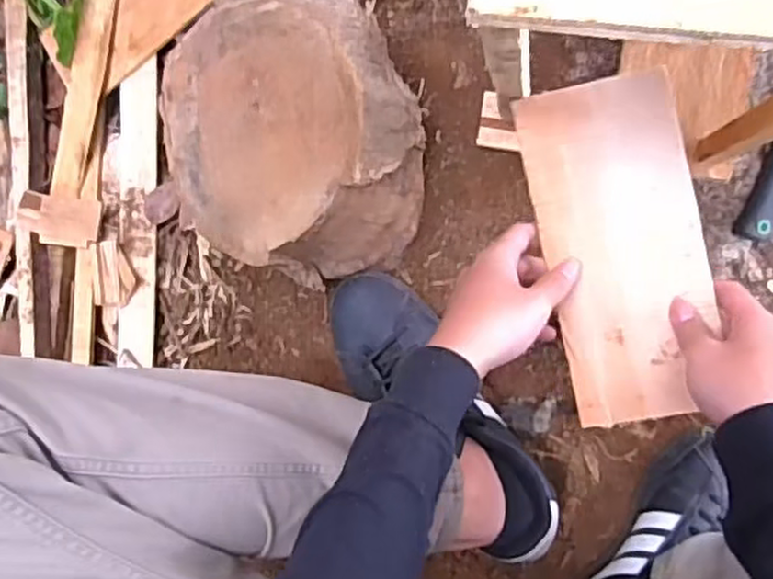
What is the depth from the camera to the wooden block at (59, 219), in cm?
85.9
